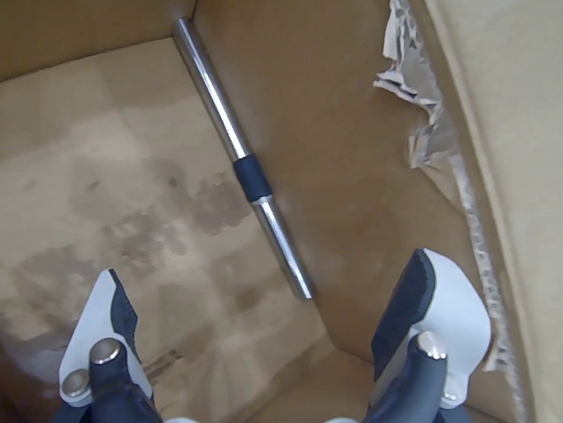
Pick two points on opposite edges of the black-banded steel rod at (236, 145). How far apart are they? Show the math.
Real span ≈ 23.4 cm
Edges: (179, 20), (307, 298)
Apparent span = √((307 − 179)² + (298 − 20)²) = 306 px
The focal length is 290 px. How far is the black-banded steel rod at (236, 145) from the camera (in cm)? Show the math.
Distance from the camera = focal length × real span ÷ apparent span = 290 × 23.4 ÷ 306 = 22.2 cm
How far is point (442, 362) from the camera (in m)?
0.071
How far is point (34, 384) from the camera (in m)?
0.172
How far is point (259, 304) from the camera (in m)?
0.236
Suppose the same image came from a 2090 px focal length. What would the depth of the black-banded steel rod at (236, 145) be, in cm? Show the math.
Distance from the camera = focal length × real span ÷ apparent span = 2090 × 23.4 ÷ 306 = 159.8 cm
